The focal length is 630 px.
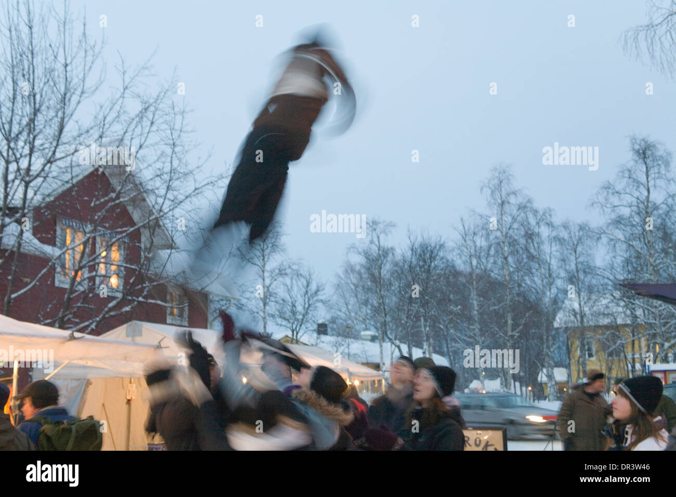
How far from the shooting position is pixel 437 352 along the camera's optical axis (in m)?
45.6

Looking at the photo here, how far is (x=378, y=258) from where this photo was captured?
25.0 meters

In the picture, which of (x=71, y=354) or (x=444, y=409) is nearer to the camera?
(x=444, y=409)

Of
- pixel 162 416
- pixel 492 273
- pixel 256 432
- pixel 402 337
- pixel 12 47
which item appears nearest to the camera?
pixel 256 432

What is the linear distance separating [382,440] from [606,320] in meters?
27.2

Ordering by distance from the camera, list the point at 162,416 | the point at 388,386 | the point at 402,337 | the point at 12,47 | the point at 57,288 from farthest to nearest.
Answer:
the point at 402,337 → the point at 57,288 → the point at 12,47 → the point at 388,386 → the point at 162,416

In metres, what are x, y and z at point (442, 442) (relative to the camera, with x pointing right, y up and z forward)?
(0.48, -0.90, 2.89)

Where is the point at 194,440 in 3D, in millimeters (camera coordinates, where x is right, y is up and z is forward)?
(-516, -693, 2254)

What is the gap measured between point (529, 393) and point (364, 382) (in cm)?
1877

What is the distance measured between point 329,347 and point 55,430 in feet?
119

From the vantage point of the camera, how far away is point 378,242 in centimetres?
2486

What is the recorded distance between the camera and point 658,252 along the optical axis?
21.8m

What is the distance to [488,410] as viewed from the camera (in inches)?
477

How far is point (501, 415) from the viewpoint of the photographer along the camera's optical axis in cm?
1161

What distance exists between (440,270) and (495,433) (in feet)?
68.6

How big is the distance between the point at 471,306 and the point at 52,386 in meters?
24.0

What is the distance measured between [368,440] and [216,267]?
4.40 ft

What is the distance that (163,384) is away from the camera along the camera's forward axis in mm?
2709

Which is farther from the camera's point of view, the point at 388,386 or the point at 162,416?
the point at 388,386

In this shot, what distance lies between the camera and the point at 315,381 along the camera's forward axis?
8.43ft

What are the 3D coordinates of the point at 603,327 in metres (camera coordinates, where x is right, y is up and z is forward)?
(11.56, -3.43, 27.23)

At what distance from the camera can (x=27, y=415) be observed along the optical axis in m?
3.86

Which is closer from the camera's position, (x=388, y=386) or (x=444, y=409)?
(x=444, y=409)
